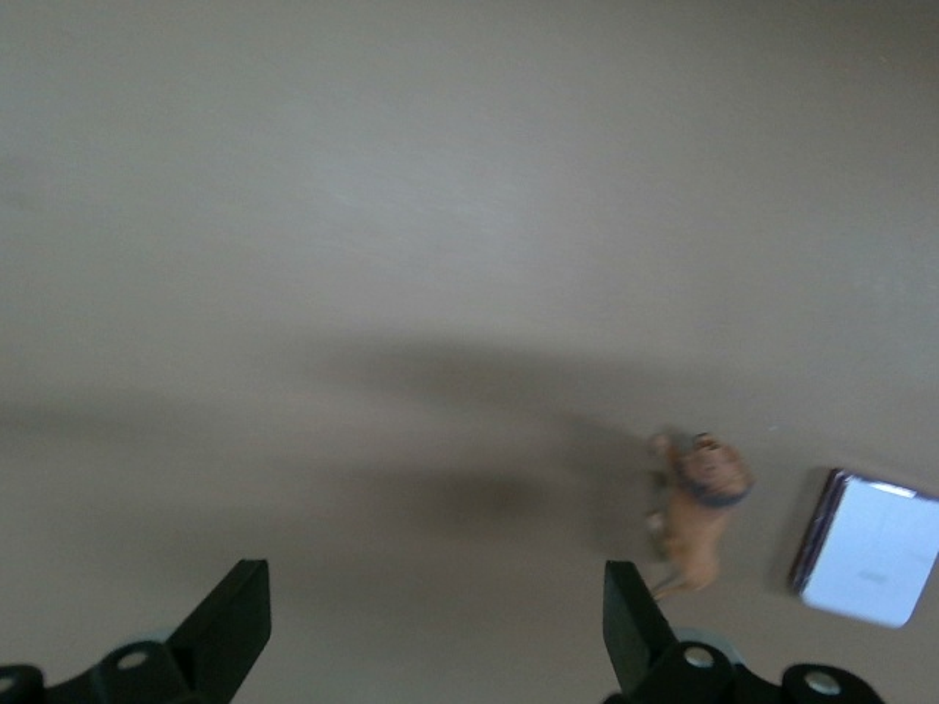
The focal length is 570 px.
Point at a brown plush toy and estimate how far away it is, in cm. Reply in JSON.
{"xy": [709, 477], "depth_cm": 30.7}
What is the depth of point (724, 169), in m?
0.324
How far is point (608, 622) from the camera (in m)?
0.143
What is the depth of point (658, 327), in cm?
34.0
